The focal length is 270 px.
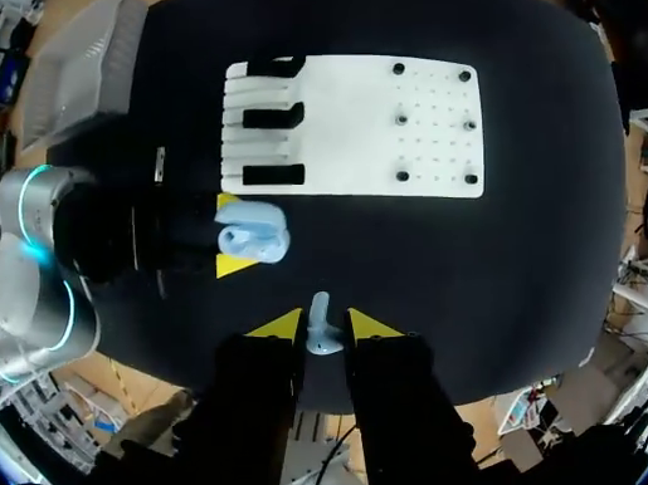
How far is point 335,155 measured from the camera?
266 mm

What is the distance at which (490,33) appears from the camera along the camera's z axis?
21.3cm

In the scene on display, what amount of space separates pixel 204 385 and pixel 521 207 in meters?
0.54

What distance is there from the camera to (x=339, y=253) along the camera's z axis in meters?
0.30

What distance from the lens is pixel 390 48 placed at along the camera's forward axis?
23.7 centimetres

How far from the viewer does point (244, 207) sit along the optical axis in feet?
0.56

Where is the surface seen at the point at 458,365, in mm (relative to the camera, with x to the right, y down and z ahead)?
(190, 183, 322)

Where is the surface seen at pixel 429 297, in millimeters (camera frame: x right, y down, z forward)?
(126, 68, 300)

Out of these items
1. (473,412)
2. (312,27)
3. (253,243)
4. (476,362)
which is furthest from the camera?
(473,412)

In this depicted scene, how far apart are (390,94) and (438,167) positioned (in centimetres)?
9.5

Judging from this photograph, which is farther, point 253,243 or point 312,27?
point 312,27

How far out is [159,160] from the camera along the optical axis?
0.18 metres

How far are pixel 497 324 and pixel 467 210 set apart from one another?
0.18 m

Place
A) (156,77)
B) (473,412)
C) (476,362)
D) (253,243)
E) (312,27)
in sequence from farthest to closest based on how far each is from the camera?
1. (473,412)
2. (476,362)
3. (156,77)
4. (312,27)
5. (253,243)

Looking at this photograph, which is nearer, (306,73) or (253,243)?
(253,243)

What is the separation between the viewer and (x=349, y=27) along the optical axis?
23.5 centimetres

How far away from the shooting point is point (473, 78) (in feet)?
0.76

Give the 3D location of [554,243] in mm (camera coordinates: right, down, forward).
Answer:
(319, 11, 269)

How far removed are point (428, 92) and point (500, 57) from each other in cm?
13.2

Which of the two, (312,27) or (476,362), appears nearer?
(312,27)

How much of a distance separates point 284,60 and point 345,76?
0.07 m

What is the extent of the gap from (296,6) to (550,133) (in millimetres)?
374

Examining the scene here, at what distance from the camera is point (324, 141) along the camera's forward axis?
264mm
